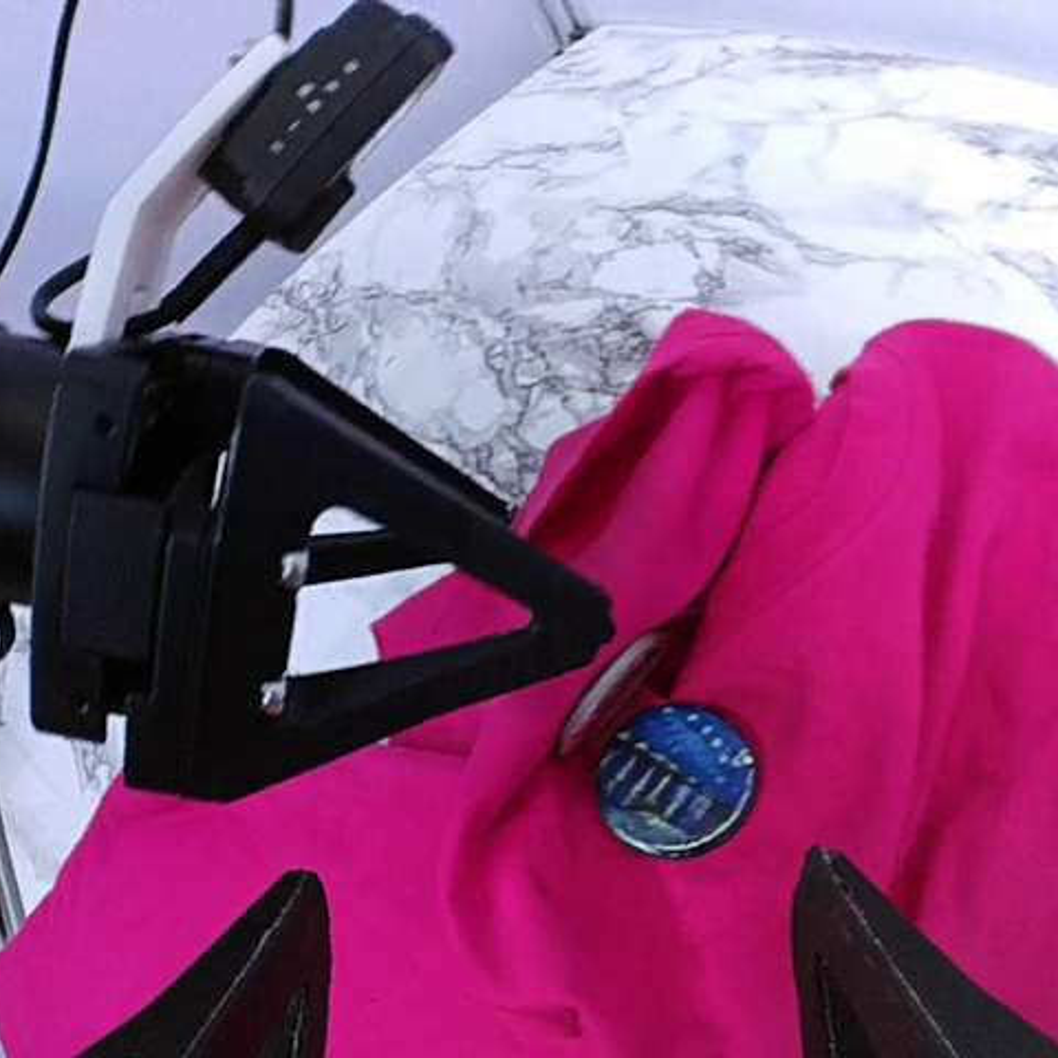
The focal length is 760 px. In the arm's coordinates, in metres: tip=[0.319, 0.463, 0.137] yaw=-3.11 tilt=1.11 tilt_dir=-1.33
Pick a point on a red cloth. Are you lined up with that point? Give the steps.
Red cloth: pixel (984, 640)
Going straight down, the gripper lands at: (703, 940)
Offset right in the picture ≈ 0.088 m
Offset up in the picture ≈ 0.071 m
Picture right, in the arm's axes = (cos(yaw), sin(yaw)) = (cos(-3.11), sin(-3.11)) = (-1.000, -0.032)
Picture up, in the arm's axes = (-sin(yaw), cos(yaw)) = (0.032, -1.000)
Move = offset right × picture right + offset up × picture up = 0.088 × (-1.000, -0.032) + 0.071 × (0.032, -1.000) = (-0.086, -0.074) m
Target = tip + move = (0.319, 0.463) + (-0.086, -0.074) = (0.233, 0.389) m
Distance to move = √((-0.086)² + (-0.074)²) = 0.113 m
Lined up (within 0.02 m)? 0.113 ≥ 0.02, so no
